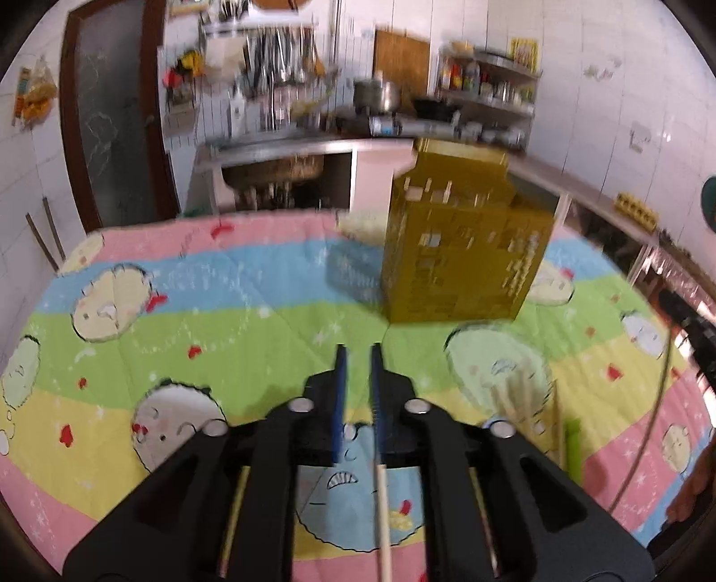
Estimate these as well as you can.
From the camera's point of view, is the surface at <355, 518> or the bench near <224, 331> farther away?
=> My answer is the bench near <224, 331>.
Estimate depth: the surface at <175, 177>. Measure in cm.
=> Roughly 117.3 centimeters.
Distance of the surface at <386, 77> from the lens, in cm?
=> Maybe 135.5 centimeters.
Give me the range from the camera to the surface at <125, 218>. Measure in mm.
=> Maybe 1133 millimeters.
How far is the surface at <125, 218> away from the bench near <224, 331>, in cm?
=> It's about 156.0 centimeters.
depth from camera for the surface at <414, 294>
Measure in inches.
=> Roughly 9.8 inches.
